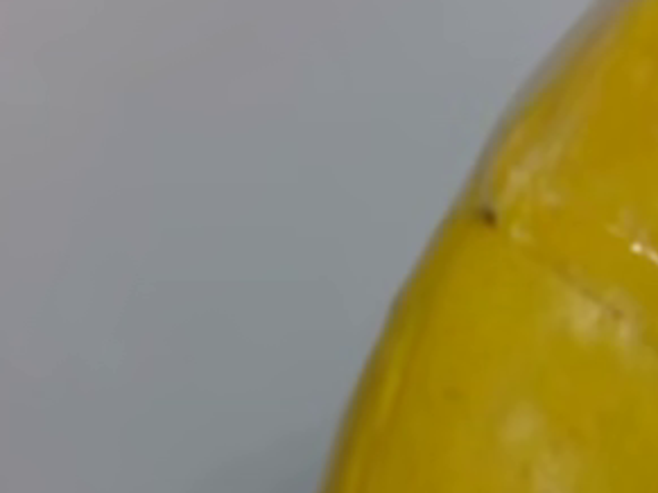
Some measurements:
Q: How far away from the viewer does the banana at (625, 324) sit?
A: 8.6 cm or so.
Q: How far away from the viewer does point (125, 130) sit?
A: 34.9 cm or so.
Q: How far away from the viewer does point (152, 166) sit?
A: 34.7 cm or so.
Q: How far away from the viewer does point (313, 292) sit?
A: 33.4 cm or so.
Q: How far away from the viewer does point (247, 10) sit?
A: 34.7 cm or so.
Q: How far away from the viewer does point (143, 331) sit?
A: 34.1 cm or so.
Q: The banana at (625, 324) from point (125, 130), distance?
A: Somewhere around 27.4 cm.
Q: Compared with point (21, 222), is point (534, 218) farther from the camera? (Y/N)
A: N.
